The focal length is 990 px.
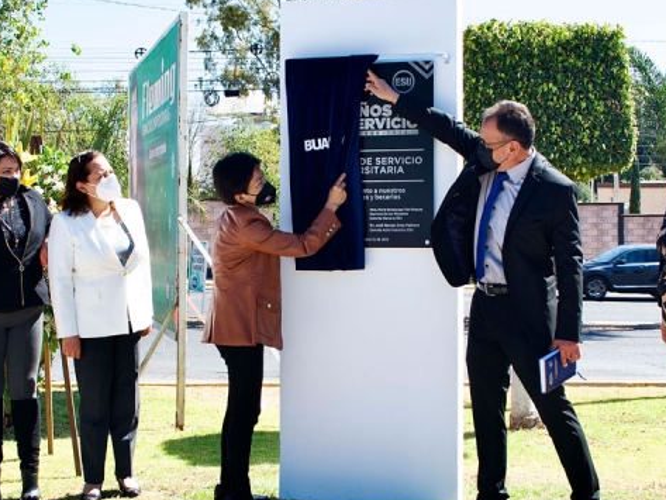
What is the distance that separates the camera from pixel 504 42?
31.9ft

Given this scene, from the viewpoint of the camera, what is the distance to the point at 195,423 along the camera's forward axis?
27.7 ft

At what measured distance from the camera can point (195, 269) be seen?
24510 millimetres

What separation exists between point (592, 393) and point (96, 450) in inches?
237

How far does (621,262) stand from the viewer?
26.6 metres

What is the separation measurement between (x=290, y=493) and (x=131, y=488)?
0.90m

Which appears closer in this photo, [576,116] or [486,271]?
[486,271]

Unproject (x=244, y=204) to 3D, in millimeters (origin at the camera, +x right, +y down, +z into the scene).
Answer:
(-458, -233, 5123)

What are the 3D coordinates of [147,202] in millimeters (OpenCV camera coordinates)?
(-1693, -436, 9054)

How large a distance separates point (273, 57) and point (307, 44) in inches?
1123

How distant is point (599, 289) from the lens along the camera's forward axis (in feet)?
87.2

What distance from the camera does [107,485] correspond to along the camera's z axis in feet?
19.1

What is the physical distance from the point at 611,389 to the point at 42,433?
18.9ft

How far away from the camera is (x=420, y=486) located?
17.0 feet

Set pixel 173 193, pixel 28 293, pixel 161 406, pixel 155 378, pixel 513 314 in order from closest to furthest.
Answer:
pixel 513 314 → pixel 28 293 → pixel 173 193 → pixel 161 406 → pixel 155 378

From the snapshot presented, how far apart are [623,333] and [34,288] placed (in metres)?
14.9

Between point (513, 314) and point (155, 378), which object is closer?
point (513, 314)

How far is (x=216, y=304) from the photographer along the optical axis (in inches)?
201

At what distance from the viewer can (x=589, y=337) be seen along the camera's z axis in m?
17.7

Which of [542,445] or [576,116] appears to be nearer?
[542,445]

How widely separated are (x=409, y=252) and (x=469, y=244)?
438mm

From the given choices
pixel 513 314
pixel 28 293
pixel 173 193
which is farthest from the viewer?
pixel 173 193

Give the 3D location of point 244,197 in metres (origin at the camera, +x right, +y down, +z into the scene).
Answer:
(-0.46, -0.27, 5.12)
